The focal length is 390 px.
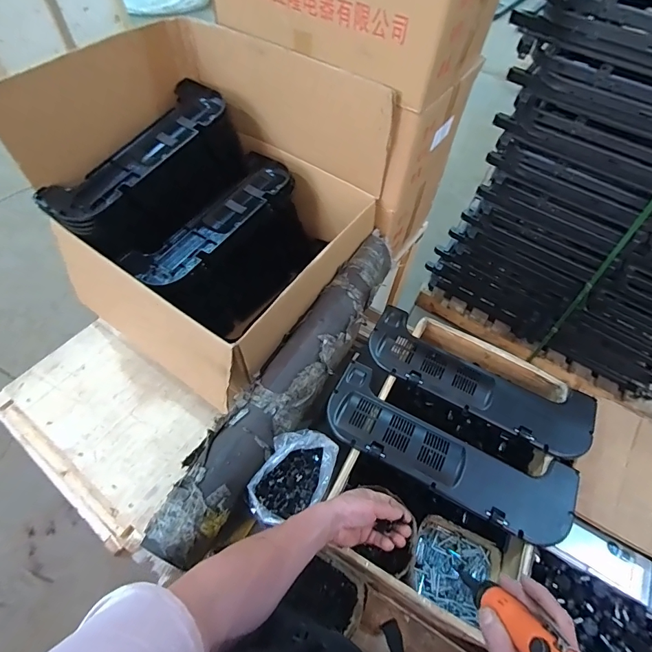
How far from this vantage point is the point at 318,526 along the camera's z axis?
0.60m

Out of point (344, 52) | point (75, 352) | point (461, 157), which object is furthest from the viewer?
point (461, 157)

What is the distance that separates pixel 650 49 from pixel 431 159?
1.834ft

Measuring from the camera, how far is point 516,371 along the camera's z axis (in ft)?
2.90

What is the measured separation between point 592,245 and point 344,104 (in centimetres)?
96.2

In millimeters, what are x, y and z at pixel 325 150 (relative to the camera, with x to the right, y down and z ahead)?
(-1, -452, 1013)

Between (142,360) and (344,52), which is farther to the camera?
(142,360)

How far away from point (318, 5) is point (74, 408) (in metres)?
1.05

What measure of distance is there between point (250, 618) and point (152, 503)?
1.573 ft

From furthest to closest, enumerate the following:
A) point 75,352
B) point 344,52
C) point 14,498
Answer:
point 14,498
point 75,352
point 344,52

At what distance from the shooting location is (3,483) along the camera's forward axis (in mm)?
1511

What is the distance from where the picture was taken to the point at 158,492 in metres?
0.86

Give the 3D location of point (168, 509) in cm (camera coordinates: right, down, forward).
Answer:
(-27.2, 31.5, 67.5)

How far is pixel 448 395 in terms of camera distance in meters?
0.81

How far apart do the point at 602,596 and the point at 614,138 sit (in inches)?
43.51

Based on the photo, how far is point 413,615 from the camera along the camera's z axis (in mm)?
781

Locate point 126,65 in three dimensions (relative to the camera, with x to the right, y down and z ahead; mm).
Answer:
(-456, -595, 896)

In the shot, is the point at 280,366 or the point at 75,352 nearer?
the point at 280,366

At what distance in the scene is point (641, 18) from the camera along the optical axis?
918 mm

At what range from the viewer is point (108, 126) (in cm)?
96.7

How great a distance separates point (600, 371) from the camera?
1.75m

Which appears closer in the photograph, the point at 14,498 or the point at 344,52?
the point at 344,52

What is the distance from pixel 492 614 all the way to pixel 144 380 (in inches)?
35.71
